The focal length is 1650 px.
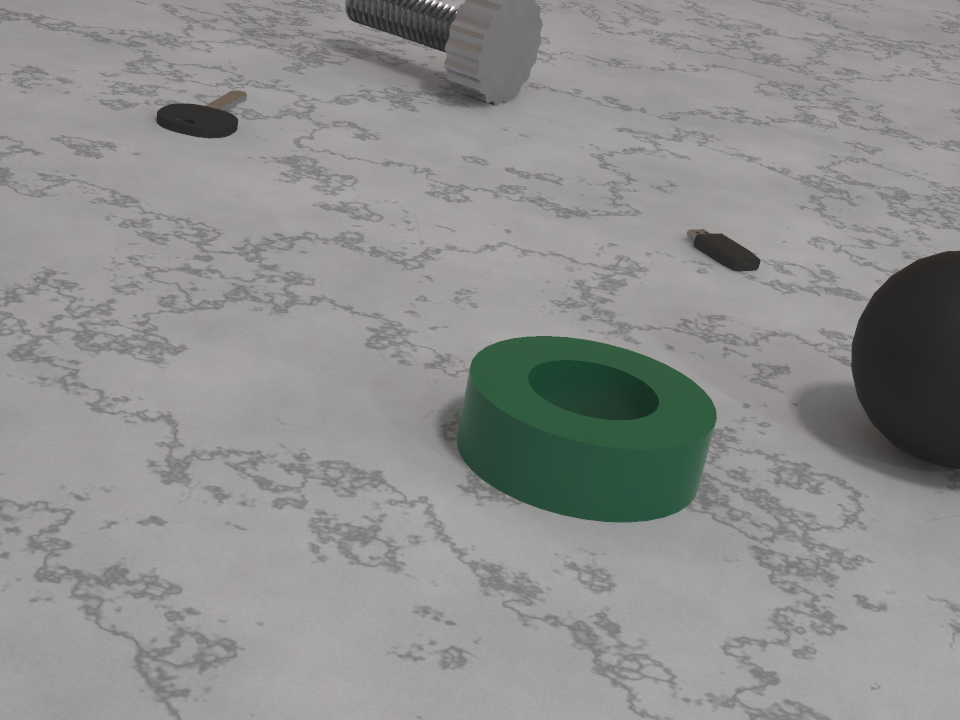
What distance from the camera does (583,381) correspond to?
41.1cm

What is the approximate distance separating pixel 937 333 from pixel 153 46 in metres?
0.388

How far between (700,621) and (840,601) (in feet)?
0.123

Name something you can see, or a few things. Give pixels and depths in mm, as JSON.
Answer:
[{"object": "bolt", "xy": [468, 38], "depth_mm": 663}, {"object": "plug", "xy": [724, 250], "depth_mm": 551}]

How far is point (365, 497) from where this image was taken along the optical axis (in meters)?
0.366

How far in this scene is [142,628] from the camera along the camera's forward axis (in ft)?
1.004

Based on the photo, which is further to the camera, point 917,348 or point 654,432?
point 917,348

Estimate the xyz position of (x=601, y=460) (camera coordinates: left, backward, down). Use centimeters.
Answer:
(-2.7, -36.8, 2.2)

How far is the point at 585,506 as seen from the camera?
1.223ft

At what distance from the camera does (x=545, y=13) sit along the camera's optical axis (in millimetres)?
876

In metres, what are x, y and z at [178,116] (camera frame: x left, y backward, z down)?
(0.107, -0.586, -0.087)

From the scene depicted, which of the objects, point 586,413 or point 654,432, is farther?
point 586,413

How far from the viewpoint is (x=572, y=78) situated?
75.5 centimetres

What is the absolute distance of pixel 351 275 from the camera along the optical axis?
485 millimetres

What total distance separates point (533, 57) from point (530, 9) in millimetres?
24

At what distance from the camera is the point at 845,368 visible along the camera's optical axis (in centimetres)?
48.7

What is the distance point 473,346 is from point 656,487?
9.4 cm

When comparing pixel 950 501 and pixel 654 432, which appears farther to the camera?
pixel 950 501
